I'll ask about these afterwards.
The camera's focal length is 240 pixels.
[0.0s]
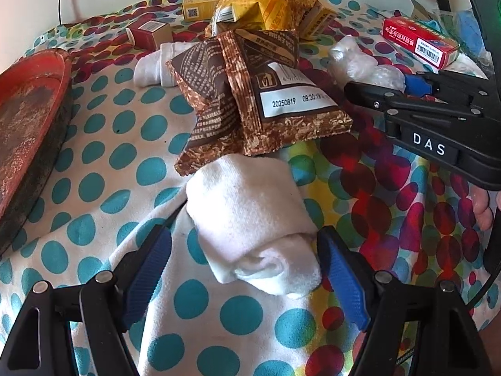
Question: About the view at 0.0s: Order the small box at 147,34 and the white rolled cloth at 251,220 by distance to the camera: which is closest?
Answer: white rolled cloth

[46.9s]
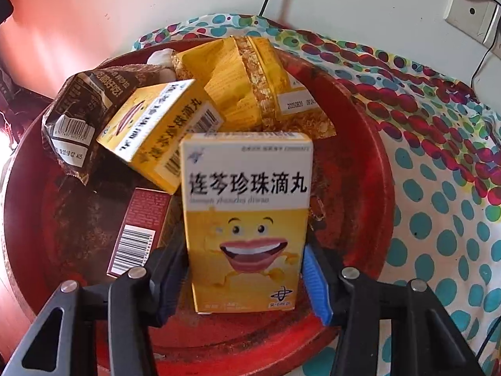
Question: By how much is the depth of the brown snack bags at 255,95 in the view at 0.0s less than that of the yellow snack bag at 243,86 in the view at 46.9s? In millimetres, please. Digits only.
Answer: 33

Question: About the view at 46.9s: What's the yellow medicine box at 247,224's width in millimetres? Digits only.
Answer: 49

